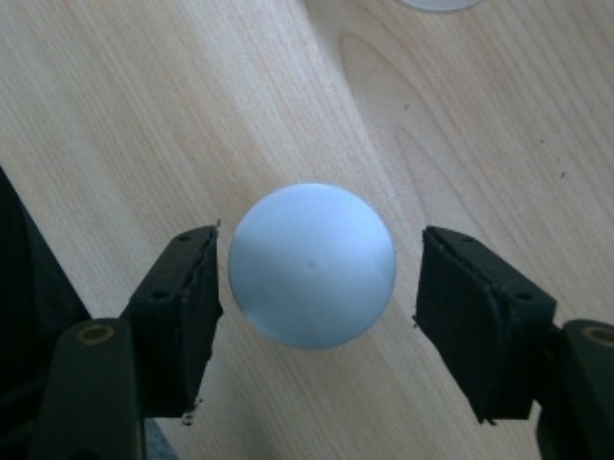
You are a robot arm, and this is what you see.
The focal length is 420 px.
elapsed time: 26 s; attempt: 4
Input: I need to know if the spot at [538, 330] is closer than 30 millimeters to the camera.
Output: no
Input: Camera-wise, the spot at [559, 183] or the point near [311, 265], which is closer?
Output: the point near [311, 265]
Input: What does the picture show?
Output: A pale, round object sits between two dark gripper fingers above a light wood-grain surface.
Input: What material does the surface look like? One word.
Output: Wood
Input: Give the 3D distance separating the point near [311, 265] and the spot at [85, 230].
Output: roughly 99 millimeters
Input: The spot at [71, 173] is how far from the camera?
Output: roughly 148 millimeters
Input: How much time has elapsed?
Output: 26 seconds
